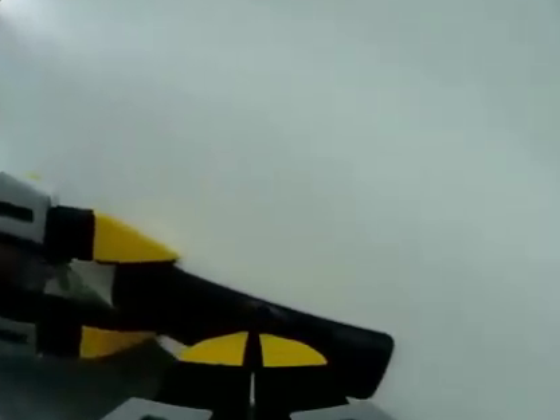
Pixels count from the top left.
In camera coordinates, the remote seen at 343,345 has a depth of 12.0 cm.
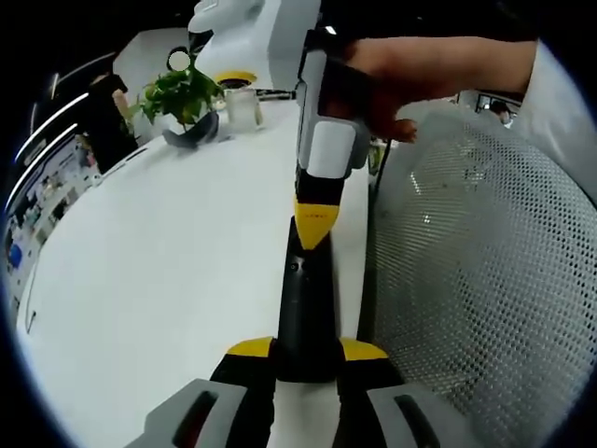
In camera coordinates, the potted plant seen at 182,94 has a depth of 35.6 cm.
